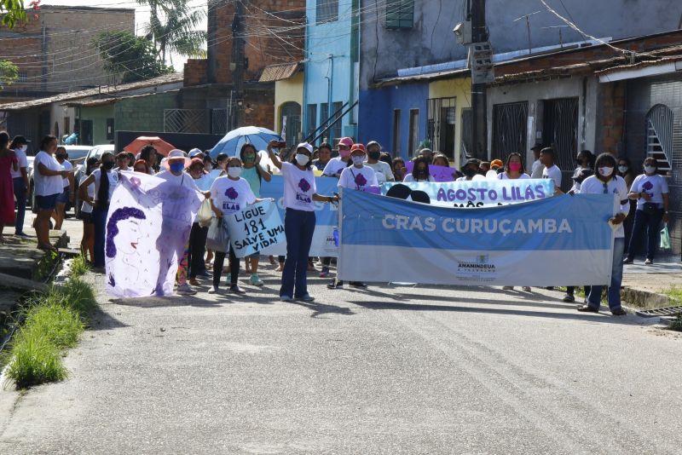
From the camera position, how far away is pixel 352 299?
14133 millimetres

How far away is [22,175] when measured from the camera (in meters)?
20.8

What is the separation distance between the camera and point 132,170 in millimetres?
16500

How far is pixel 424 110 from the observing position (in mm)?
31516

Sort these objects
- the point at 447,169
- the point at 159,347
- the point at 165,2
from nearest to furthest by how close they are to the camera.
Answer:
the point at 159,347 → the point at 447,169 → the point at 165,2

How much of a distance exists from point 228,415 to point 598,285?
25.3 feet

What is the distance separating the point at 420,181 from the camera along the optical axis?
17.0 m

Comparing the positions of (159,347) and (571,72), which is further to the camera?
(571,72)

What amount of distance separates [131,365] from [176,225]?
16.4 ft

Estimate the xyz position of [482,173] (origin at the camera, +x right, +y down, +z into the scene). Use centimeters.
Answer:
(222, -85, 1812)

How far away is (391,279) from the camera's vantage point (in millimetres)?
14609

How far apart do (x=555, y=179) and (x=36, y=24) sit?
220 feet

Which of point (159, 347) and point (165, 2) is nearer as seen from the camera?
point (159, 347)

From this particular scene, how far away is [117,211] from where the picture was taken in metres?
14.2

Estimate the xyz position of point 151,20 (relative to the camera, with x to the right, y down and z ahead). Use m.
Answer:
(-11.28, -12.29, 68.62)

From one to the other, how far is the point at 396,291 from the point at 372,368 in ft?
19.6

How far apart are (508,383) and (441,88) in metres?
22.0

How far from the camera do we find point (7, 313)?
1152cm

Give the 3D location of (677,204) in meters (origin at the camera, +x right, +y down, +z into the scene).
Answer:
(5.65, -0.39, 19.41)

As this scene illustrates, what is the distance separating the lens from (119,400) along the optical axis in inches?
316

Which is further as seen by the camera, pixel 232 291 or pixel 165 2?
pixel 165 2

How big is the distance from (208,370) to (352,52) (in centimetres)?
2725

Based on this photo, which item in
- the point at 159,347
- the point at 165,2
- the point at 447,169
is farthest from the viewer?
the point at 165,2
